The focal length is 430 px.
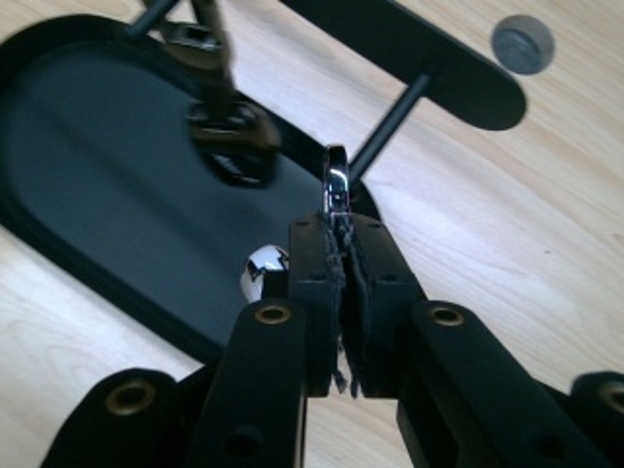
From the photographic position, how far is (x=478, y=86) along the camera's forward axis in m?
0.107

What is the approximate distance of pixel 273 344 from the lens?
2.60 inches

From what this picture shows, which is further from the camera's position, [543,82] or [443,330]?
[543,82]

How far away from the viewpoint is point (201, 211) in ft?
0.949

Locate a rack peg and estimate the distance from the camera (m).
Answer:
[389, 121], 0.105 m

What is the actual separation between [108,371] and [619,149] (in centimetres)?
39.5

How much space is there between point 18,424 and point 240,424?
0.969 feet

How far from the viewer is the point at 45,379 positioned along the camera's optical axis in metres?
0.269

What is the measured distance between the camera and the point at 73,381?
270mm

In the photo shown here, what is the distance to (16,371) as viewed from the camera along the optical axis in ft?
0.881

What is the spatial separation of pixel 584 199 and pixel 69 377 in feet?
1.236

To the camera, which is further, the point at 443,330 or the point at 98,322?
the point at 98,322

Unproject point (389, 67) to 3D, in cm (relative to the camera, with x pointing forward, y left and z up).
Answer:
(11.7, -2.1, 4.6)

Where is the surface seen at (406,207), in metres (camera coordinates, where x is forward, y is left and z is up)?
(0.302, -0.066, 0.019)

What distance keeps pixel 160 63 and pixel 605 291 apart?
35.4cm

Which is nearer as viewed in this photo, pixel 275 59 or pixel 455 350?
pixel 455 350

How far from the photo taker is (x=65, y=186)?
0.933 ft

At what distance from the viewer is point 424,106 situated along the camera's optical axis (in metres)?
0.313
